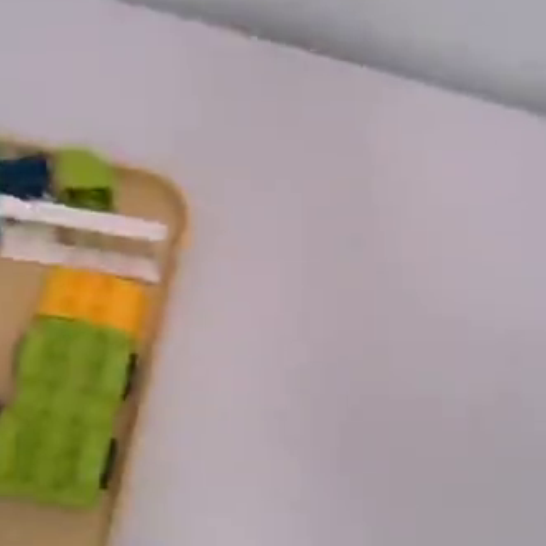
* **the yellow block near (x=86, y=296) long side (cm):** 5.9
